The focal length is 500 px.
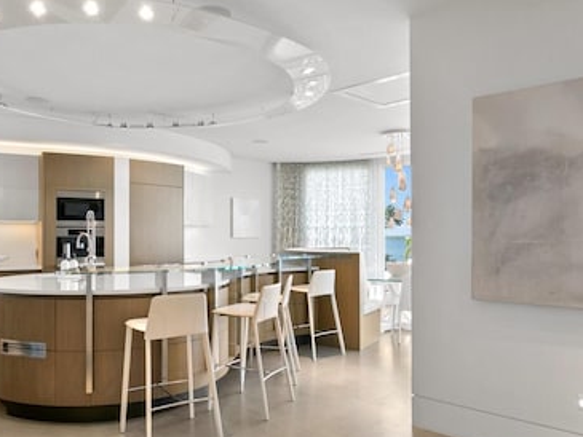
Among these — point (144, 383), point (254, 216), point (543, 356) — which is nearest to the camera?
point (543, 356)

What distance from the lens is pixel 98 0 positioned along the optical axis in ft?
9.75

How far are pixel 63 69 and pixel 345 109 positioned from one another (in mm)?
2971

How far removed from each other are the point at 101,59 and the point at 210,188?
4.76 meters

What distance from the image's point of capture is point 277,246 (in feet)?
32.3

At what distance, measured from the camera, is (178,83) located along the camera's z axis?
4.83 meters

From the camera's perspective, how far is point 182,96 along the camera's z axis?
529 centimetres

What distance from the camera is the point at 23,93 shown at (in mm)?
4963

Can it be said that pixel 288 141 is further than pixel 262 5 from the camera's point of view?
Yes

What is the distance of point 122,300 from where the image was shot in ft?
11.7

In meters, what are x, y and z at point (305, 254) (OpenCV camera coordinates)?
(0.17, 0.47, 6.48)

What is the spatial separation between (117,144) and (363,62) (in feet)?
12.2

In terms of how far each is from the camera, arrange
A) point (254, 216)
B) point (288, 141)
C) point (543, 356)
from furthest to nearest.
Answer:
point (254, 216) → point (288, 141) → point (543, 356)

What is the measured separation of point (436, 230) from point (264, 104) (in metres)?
2.92

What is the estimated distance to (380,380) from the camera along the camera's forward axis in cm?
467

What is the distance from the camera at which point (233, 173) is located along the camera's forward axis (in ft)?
30.2

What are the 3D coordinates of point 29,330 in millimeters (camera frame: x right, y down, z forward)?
(-1884, 809, 3466)

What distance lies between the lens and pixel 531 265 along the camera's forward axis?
2989mm

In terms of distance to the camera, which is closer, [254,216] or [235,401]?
[235,401]

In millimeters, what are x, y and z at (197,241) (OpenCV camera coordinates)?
(-1640, 405, 8580)

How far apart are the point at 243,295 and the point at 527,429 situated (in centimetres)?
279

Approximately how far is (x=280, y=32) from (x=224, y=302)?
2.26 metres
